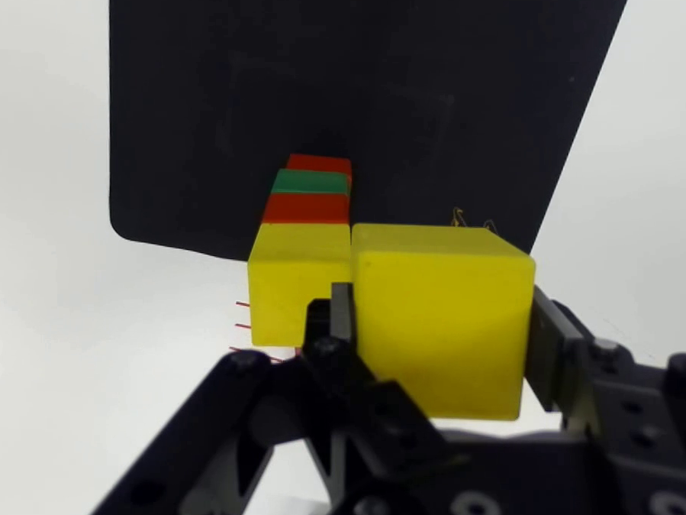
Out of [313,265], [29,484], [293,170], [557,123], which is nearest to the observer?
[313,265]

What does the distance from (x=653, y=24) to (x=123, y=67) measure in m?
0.394

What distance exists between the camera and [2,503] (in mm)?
622

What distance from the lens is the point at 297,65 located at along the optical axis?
41.8cm

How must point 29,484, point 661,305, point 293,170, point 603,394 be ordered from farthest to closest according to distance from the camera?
point 29,484 > point 661,305 > point 293,170 > point 603,394

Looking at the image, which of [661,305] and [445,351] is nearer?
[445,351]

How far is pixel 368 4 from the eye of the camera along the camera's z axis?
0.401m

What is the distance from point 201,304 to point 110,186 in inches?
5.12

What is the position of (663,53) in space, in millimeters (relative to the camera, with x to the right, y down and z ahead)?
(239, -153, 419)

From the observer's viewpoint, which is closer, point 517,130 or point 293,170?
point 293,170

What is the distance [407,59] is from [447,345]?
310 mm

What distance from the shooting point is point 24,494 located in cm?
61.5

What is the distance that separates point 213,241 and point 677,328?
1.416 feet

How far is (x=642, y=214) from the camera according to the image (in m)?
0.474

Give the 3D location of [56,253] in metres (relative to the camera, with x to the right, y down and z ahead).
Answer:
(-0.252, -0.004, 0.487)

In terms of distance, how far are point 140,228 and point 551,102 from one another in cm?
35.0

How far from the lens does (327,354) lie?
0.127 metres

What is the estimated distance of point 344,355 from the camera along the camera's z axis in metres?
0.126

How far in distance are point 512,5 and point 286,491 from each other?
515 millimetres

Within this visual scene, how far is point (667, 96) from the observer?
1.419 ft

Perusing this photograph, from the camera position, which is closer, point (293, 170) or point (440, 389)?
point (440, 389)

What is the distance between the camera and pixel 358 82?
0.423m

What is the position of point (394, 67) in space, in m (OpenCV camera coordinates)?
(0.039, -0.143, 0.420)
